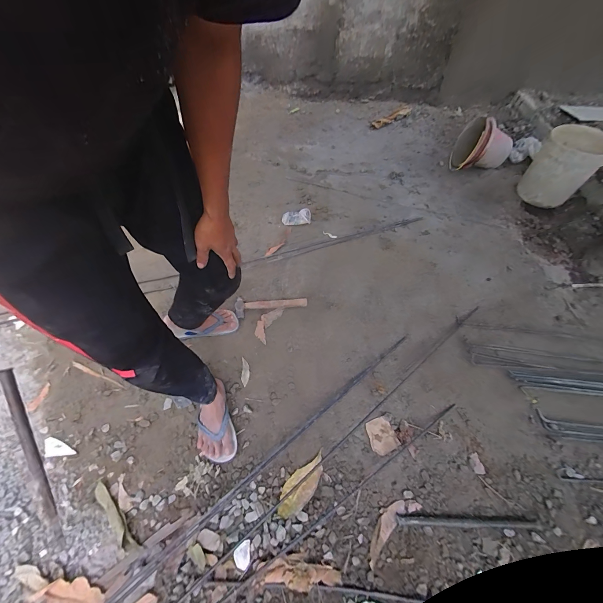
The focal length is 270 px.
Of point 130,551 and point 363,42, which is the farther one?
point 363,42

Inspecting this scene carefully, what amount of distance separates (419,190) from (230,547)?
1891 millimetres

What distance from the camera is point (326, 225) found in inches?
58.17

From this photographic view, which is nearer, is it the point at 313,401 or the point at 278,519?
the point at 278,519

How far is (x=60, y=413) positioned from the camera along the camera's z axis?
90.3 centimetres

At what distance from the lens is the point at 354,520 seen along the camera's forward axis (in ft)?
2.55

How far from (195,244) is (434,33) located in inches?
101.77

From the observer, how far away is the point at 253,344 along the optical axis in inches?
42.77

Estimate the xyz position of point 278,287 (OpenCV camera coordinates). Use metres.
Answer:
(-0.105, -0.065, 1.240)

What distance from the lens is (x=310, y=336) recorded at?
3.603ft

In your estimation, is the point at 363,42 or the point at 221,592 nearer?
the point at 221,592

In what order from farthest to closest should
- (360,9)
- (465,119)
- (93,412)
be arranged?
1. (465,119)
2. (360,9)
3. (93,412)

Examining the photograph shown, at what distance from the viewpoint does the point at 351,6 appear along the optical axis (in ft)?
6.20

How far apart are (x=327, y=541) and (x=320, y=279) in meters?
0.92

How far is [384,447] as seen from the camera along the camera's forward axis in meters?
0.89

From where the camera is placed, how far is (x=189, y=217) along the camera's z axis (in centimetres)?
50.9

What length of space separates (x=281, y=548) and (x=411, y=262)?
47.35 inches

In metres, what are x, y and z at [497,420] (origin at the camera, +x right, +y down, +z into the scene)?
(0.671, 0.408, 0.938)

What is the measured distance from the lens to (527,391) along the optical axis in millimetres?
990

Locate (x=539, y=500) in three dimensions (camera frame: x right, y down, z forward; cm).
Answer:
(71.1, 59.4, 81.8)

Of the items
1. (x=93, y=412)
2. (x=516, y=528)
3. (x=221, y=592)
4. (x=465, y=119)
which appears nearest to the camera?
(x=221, y=592)

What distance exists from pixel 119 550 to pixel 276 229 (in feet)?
4.29

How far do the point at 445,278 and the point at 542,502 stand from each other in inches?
33.71
